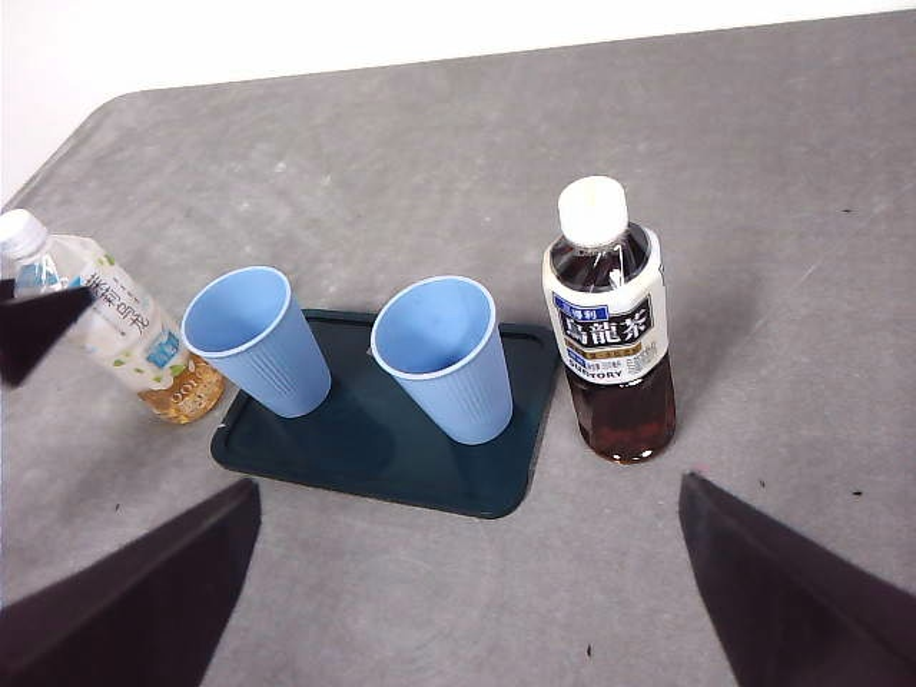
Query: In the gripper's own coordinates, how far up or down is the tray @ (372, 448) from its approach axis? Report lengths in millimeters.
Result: down: 181 millimeters
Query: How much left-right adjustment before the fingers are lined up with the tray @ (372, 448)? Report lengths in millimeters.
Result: left: 74 millimeters
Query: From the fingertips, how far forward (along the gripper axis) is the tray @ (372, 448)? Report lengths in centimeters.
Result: 32.3 centimeters
